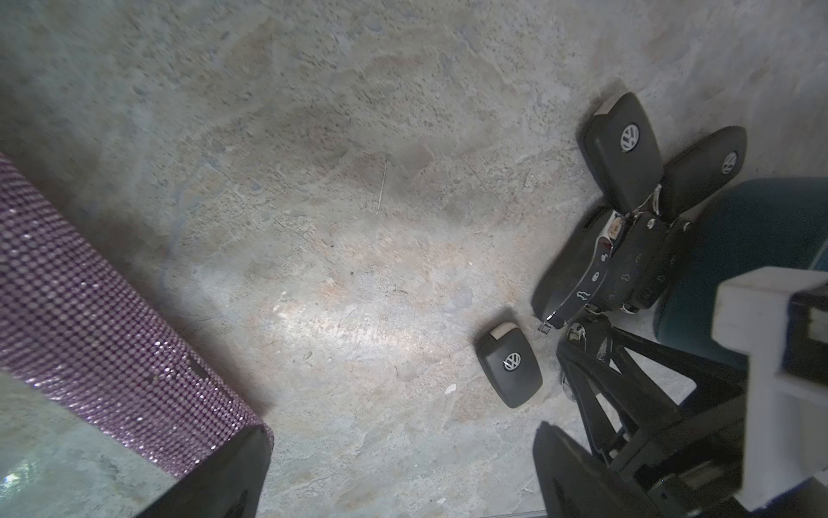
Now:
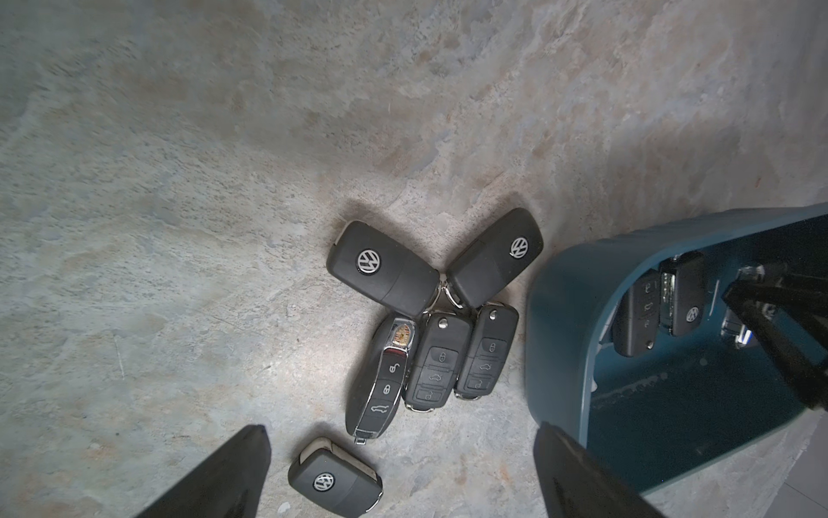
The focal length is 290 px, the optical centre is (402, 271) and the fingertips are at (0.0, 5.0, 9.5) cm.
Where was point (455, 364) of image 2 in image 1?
[643, 268]
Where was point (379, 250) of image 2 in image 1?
[641, 128]
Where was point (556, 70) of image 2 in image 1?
out of view
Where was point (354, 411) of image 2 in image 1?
[559, 295]
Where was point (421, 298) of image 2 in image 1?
[641, 194]
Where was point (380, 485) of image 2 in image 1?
[539, 380]
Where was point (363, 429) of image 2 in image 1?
[559, 314]
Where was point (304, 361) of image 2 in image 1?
[518, 239]
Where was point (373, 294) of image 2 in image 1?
[613, 176]
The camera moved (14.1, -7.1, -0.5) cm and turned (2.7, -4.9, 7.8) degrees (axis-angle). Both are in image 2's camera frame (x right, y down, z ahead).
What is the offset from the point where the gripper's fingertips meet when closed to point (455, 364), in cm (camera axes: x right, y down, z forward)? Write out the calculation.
Match in image 1: (643, 268)
Lens distortion: small
Without the rotation = (643, 268) rotated by (-2.7, 4.9, -7.8) degrees = (686, 245)
Disparity in x = 686 - 455 = 231 px
Pixels from centre = 686 - 402 = 284 px
Depth = (focal length × move right - pixels from centre × move ahead) / disparity = (290 × 14.1 - 284 × (-0.5)) / 231 = (4089 - (-142)) / 231 = 4231 / 231 = 18.3 cm
Right of the camera ≈ 3.3 cm
Down from the camera ≈ 5.5 cm
Offset = (right, down, depth) - fingertips = (3.3, 5.5, 18.3) - (0.0, 5.0, 9.5) = (3.3, 0.5, 8.8) cm
If I closed now, would that point be between the fingertips? no
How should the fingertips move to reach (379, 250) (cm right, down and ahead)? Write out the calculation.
Match in image 1: (641, 128)
Lens distortion: small
Without the rotation = (641, 128) rotated by (-2.7, 4.9, -7.8) degrees = (656, 101)
Disparity in x = 656 - 379 = 277 px
Pixels from centre = 656 - 402 = 254 px
Depth = (focal length × move right - pixels from centre × move ahead) / disparity = (290 × 14.1 - 254 × (-0.5)) / 277 = (4089 - (-127)) / 277 = 4216 / 277 = 15.2 cm
Right of the camera = (x - centre x) × depth / focal length = (379 - 402) × 15.2 / 290 = -1.2 cm
Down from the camera = (y - centre y) × depth / focal length = (250 - 271) × 15.2 / 290 = -1.1 cm
Offset = (right, down, depth) - fingertips = (-1.2, -1.1, 15.2) - (0.0, 5.0, 9.5) = (-1.2, -6.1, 5.7) cm
If I closed now, would that point be between the fingertips? no
